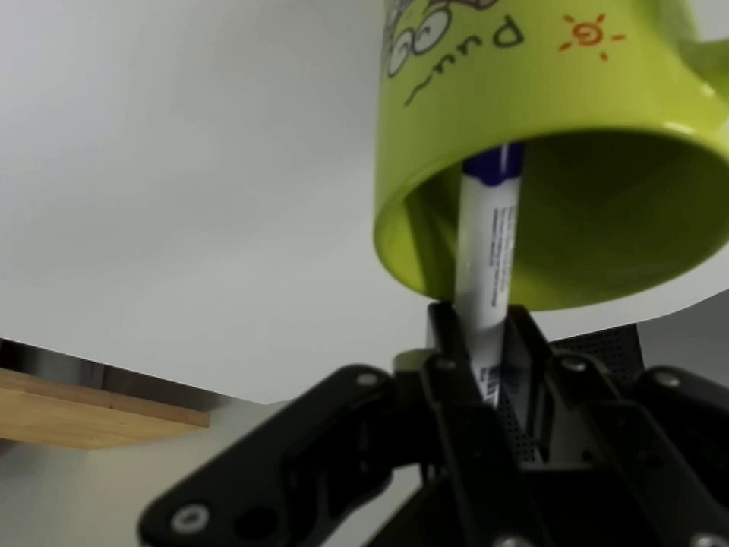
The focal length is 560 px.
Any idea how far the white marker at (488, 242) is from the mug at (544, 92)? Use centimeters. 4.6 cm
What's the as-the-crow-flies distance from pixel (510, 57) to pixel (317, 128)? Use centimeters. 14.4 cm
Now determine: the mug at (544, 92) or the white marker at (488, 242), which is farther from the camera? the white marker
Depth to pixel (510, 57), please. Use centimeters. 10.9 cm
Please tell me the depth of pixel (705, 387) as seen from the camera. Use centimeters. 11.5 cm
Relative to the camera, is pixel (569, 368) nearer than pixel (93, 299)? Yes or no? yes
